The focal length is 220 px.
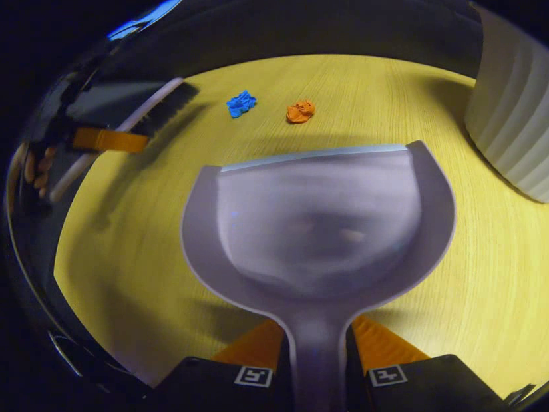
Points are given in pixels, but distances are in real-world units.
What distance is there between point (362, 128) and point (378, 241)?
0.147 metres

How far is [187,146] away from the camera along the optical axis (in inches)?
11.25

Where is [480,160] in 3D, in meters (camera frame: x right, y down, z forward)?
(0.219, -0.067, 0.146)

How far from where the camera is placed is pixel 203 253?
15.6 centimetres

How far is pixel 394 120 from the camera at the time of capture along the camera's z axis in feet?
0.662

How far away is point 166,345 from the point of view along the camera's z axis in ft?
0.528

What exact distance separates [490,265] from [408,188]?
112mm

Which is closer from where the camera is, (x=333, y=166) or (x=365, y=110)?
(x=333, y=166)

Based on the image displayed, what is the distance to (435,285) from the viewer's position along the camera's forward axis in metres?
0.116

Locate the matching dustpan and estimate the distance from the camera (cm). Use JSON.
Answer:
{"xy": [321, 224], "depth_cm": 16.3}

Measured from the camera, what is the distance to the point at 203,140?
10.96 inches

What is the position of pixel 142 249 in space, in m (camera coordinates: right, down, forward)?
(-0.168, 0.055, 0.224)

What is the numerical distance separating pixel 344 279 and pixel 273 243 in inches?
2.55

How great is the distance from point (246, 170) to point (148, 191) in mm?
174

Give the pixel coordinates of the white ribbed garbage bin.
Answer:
(534, 131)

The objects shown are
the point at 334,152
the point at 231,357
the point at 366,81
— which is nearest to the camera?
the point at 231,357

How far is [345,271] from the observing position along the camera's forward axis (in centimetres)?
14.2

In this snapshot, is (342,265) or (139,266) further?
(139,266)

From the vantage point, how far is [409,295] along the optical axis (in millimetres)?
121
